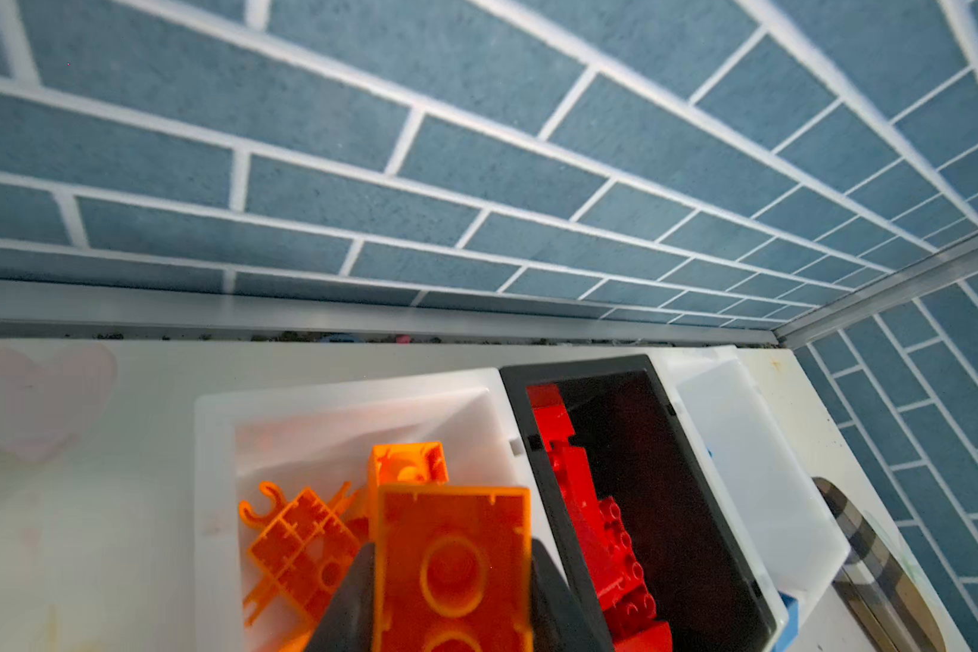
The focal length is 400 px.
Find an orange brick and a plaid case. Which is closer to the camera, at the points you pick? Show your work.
Orange brick: pixel (452, 562), depth: about 7.9 cm
Plaid case: pixel (875, 555), depth: about 35.9 cm
Depths: 7.9 < 35.9
Answer: orange brick
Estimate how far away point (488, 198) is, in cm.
22.1
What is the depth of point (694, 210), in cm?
27.6
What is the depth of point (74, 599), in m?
0.145
